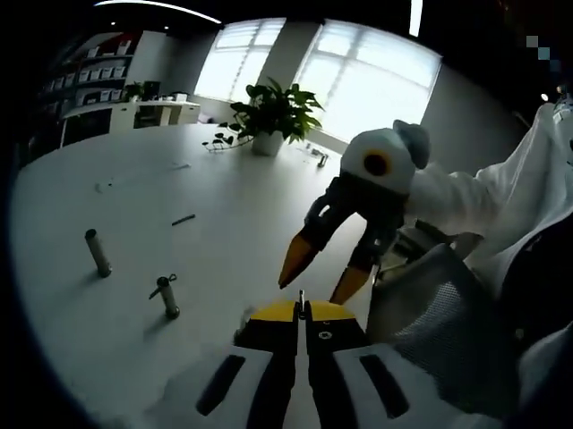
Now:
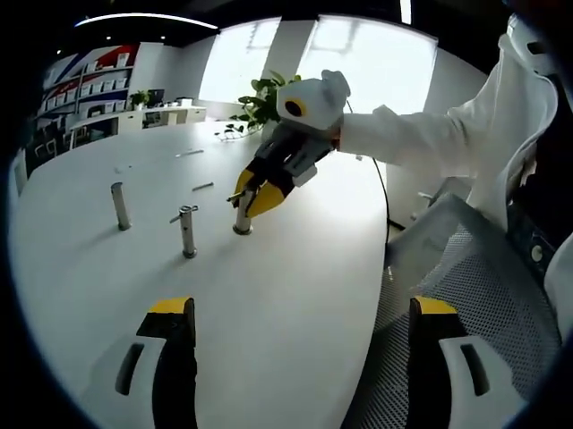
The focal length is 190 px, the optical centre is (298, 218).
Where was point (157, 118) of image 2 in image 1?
[150, 111]
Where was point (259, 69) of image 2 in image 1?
[257, 70]
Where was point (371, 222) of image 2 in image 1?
hidden
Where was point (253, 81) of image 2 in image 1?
[249, 87]
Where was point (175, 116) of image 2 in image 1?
[169, 111]
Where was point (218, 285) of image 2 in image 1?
[205, 348]
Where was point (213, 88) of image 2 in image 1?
[210, 84]
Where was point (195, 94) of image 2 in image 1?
[191, 89]
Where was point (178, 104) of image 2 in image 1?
[173, 98]
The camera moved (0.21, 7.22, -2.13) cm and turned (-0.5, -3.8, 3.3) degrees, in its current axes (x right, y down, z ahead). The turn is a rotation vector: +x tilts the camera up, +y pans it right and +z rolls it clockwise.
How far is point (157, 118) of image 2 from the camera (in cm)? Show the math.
In image 1: (150, 111)
Lens distortion: too large to triangulate
Depth ~ 275.1 cm
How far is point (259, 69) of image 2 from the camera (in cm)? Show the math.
In image 1: (257, 70)
Lens distortion: too large to triangulate
Depth ~ 243.5 cm
